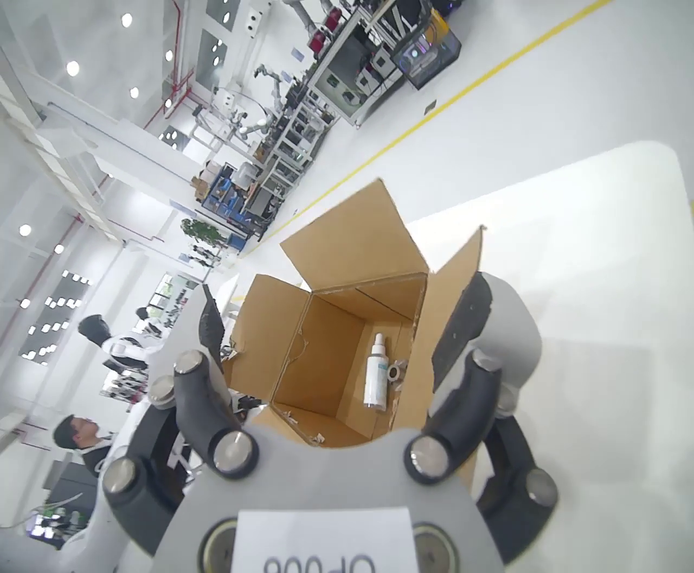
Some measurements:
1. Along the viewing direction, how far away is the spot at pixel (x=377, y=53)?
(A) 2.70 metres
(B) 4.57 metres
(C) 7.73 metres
A
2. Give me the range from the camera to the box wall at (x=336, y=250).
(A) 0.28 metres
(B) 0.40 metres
B
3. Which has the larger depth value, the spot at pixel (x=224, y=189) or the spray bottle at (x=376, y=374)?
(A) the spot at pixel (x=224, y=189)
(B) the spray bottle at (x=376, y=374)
A
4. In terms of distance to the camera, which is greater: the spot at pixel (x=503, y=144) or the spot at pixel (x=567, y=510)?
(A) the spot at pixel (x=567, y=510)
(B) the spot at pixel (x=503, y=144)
B
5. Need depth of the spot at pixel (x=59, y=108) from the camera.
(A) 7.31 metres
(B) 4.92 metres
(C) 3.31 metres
B
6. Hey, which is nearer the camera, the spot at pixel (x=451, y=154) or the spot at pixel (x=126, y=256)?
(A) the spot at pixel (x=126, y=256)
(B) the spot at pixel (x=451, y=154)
B
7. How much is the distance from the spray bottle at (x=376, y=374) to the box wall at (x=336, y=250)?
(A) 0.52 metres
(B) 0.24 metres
B
